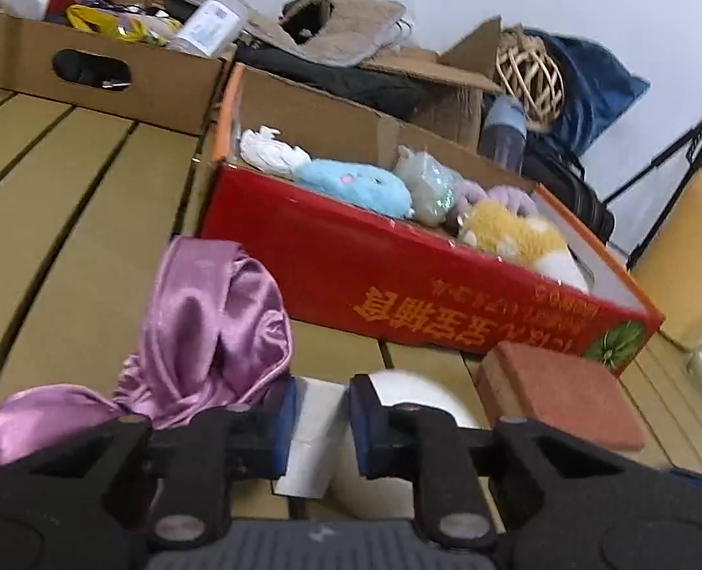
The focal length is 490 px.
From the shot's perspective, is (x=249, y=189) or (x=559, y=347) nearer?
(x=249, y=189)

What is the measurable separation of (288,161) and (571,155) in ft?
2.460

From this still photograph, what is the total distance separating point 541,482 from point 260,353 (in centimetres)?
10.2

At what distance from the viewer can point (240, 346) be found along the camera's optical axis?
14.8 cm

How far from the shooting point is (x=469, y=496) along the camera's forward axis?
70mm

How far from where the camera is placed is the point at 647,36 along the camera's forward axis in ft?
3.216

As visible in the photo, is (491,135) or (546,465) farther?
(491,135)

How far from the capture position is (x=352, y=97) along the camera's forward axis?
0.474m

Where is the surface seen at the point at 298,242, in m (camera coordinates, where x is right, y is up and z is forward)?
(-0.023, 0.019, 0.215)

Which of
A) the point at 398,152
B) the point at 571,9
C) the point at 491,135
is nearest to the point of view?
the point at 398,152

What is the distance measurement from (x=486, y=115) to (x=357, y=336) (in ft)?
1.889

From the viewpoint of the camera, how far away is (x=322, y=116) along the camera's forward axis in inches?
15.84

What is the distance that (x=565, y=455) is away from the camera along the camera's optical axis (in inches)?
3.33

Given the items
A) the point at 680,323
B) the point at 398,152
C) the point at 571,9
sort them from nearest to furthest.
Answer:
the point at 398,152 < the point at 680,323 < the point at 571,9

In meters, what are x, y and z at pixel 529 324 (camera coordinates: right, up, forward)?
(0.105, -0.024, 0.273)

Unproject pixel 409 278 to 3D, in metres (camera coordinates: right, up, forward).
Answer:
(0.028, 0.003, 0.237)

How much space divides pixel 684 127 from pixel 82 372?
157.4cm

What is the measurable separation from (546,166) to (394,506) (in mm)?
612

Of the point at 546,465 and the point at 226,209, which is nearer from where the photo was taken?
the point at 546,465

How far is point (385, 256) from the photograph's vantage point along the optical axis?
0.227 m

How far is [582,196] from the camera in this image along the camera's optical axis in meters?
0.567

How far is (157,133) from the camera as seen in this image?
0.361 m

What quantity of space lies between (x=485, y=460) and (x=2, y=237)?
0.232 meters
